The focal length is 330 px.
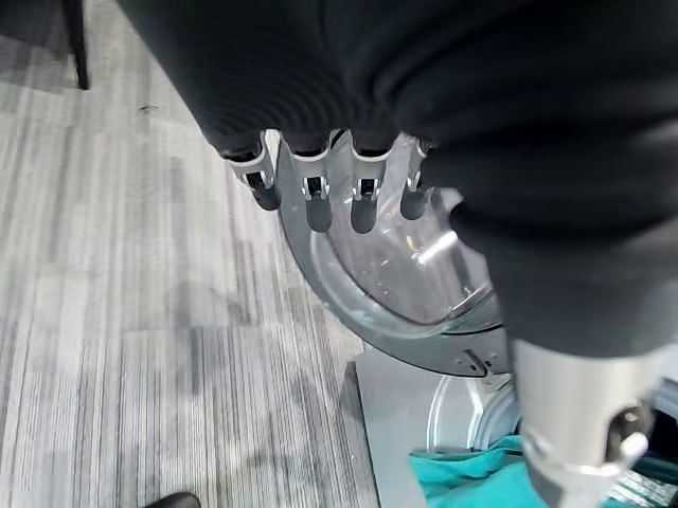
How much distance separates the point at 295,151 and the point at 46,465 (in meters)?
0.590

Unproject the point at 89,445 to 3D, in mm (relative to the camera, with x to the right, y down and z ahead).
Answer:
(-370, 247, 479)

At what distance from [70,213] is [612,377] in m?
0.775

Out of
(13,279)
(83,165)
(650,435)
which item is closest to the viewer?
(650,435)

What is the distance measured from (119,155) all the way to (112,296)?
1.045ft

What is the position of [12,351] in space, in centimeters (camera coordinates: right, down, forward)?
(-48.2, 11.2, 47.5)

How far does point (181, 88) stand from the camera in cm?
7.1

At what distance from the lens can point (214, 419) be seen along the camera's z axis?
0.578 meters

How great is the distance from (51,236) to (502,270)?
73.5 cm

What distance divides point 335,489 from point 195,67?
73.3cm

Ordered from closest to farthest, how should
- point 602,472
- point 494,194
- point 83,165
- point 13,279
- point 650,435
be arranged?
1. point 494,194
2. point 602,472
3. point 650,435
4. point 13,279
5. point 83,165

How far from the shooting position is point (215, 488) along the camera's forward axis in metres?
0.538

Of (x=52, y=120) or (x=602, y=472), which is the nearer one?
(x=602, y=472)

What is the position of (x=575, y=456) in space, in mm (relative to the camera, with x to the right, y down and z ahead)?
(63, 49, 90)

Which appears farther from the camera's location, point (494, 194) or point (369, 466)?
point (369, 466)

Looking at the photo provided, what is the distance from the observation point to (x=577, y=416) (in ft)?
0.256

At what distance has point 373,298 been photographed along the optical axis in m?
0.456

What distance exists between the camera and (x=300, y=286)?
793mm

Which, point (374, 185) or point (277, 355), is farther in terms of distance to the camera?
point (277, 355)

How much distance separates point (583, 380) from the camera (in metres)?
0.070

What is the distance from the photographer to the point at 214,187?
78.0cm

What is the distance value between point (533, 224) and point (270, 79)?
0.185ft

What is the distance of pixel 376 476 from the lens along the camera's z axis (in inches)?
25.58
